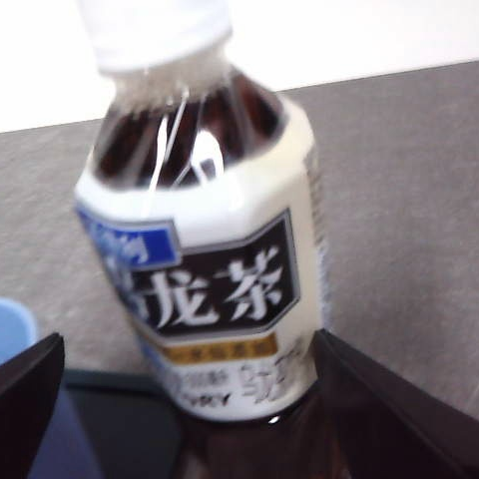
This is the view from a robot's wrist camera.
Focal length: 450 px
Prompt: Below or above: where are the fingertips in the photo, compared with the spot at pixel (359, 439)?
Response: above

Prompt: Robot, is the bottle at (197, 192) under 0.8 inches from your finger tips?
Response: no

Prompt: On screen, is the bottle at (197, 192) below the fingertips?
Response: no

